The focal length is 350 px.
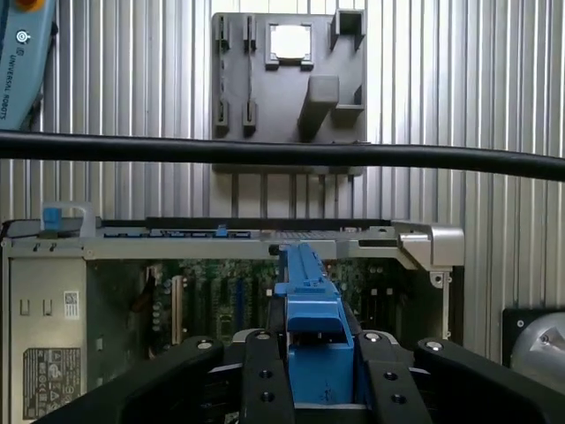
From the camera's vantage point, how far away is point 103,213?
1.528ft

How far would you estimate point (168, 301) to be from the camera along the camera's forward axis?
0.455 metres

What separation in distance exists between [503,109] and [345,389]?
0.519 m

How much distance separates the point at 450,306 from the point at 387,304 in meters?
0.153

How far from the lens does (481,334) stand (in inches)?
19.30

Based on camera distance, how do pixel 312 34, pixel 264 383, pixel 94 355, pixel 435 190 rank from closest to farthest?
pixel 264 383, pixel 94 355, pixel 312 34, pixel 435 190

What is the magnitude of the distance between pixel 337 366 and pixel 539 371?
50.1cm

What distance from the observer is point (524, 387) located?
3.25 inches

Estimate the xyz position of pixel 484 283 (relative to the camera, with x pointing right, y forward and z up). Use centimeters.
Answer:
(28.7, 49.0, -9.6)

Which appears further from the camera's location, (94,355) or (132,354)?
(132,354)

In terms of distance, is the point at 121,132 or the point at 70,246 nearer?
the point at 70,246

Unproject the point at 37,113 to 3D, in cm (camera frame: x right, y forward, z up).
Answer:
(-33.1, 46.5, 13.9)

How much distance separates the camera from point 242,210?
475mm

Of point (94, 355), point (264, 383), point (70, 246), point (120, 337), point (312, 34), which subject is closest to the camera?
point (264, 383)

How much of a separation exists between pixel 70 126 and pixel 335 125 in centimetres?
35.9

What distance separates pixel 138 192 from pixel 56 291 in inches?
7.46

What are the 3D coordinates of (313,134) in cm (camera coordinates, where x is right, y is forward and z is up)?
(4.3, 47.1, 11.0)

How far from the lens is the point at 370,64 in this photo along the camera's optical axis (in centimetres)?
47.8

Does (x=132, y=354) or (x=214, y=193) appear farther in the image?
(x=214, y=193)

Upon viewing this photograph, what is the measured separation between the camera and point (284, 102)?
0.468 meters

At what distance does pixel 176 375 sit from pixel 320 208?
1.320ft

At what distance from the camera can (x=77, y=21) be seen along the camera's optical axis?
46.2 cm

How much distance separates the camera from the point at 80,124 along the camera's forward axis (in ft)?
1.529
